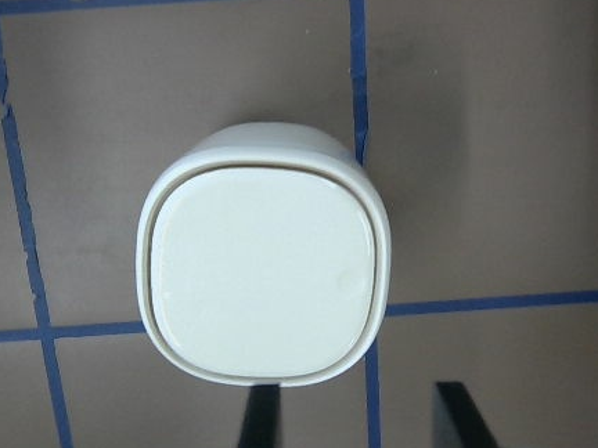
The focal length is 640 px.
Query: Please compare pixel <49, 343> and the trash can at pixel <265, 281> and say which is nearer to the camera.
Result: trash can at pixel <265, 281>
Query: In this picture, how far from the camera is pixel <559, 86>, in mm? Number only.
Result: 428
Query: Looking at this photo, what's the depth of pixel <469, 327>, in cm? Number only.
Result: 48.5
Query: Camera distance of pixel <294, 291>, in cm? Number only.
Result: 33.1
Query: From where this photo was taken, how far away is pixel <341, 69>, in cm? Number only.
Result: 42.7
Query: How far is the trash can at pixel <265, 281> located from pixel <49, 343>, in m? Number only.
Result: 0.244
